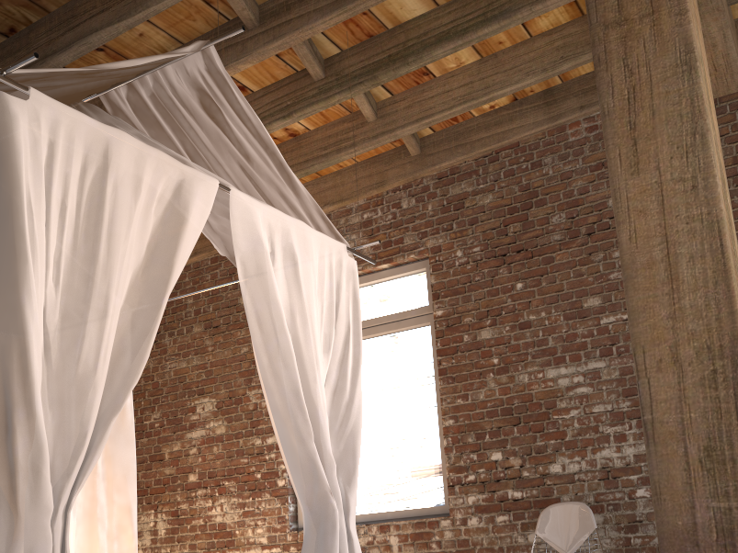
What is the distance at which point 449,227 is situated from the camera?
5635 millimetres

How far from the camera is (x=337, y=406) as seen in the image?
3.47 metres

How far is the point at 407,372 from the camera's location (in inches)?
222

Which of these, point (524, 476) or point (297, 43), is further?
point (524, 476)

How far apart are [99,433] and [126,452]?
2107mm

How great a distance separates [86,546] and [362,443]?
2.03 metres

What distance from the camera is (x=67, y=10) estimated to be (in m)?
4.30

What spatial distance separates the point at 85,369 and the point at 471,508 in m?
3.27

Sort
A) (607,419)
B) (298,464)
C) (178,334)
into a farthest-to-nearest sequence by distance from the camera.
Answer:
(178,334), (607,419), (298,464)

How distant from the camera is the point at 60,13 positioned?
14.2ft

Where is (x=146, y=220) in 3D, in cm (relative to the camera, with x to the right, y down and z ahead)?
(-73, -18, 276)

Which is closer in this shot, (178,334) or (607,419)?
(607,419)

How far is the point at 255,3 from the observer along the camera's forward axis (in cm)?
440

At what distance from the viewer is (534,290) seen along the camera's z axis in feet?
17.0

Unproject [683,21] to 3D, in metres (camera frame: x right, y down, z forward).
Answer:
(0.88, -0.71, 2.31)

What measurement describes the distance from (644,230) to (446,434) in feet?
10.7

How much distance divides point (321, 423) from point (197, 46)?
153 cm

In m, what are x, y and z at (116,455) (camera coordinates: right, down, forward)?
(-1.35, 0.96, 4.39)

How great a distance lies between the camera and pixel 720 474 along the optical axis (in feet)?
6.38

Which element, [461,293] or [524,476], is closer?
[524,476]

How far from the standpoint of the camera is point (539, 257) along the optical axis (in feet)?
17.1

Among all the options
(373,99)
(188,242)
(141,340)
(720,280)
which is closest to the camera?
(720,280)

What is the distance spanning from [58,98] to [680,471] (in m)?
2.59
